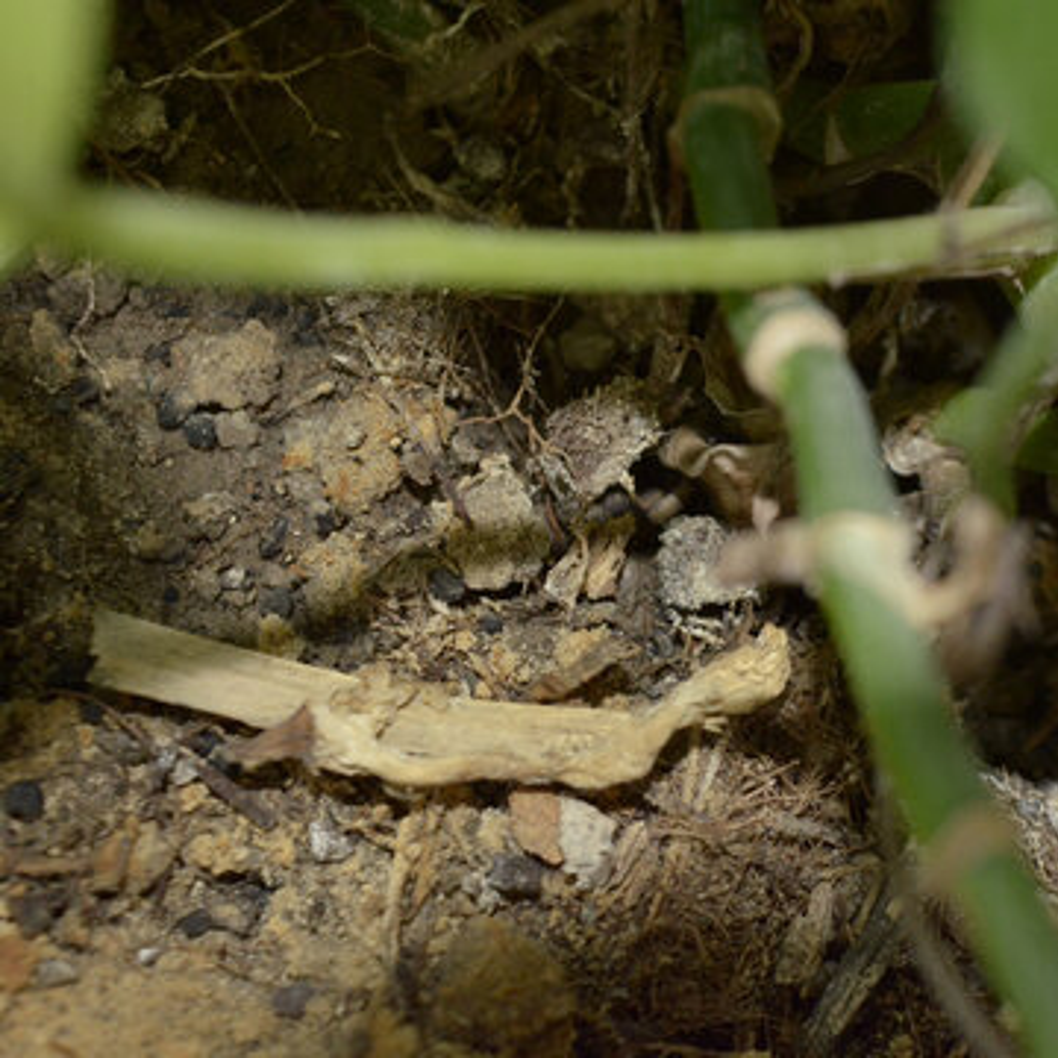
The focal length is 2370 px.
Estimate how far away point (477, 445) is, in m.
0.307
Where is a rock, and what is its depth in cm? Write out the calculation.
Pixel: (598, 445)
Edge pixels: (556, 498), (642, 383)
Span in pixels = √((642 − 556)² + (498 − 383)²) = 144 px
Physical span ≈ 1.9 cm
Distance = focal length × physical span ÷ span in pixels = 2370 × 1.9 ÷ 144 = 31.3 cm
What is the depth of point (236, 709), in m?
0.282
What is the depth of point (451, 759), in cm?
28.3
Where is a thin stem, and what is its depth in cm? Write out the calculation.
Pixel: (515, 251)
Edge pixels: (39, 233), (1044, 251)
Span in pixels = √((1044 − 39)² + (251 − 233)²) = 1005 px
Physical span ≈ 8.8 cm
Distance = focal length × physical span ÷ span in pixels = 2370 × 8.8 ÷ 1005 = 20.8 cm
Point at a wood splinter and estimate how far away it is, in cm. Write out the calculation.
Pixel: (424, 712)
Edge pixels: (89, 677), (777, 695)
Span in pixels = √((777 − 89)² + (695 − 677)²) = 688 px
Physical span ≈ 8.3 cm
Distance = focal length × physical span ÷ span in pixels = 2370 × 8.3 ÷ 688 = 28.6 cm
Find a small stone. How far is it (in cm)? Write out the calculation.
Pixel: (498, 530)
Edge pixels: (495, 589), (504, 459)
Span in pixels = √((504 − 495)² + (589 − 459)²) = 130 px
Physical span ≈ 1.7 cm
Distance = focal length × physical span ÷ span in pixels = 2370 × 1.7 ÷ 130 = 31.0 cm
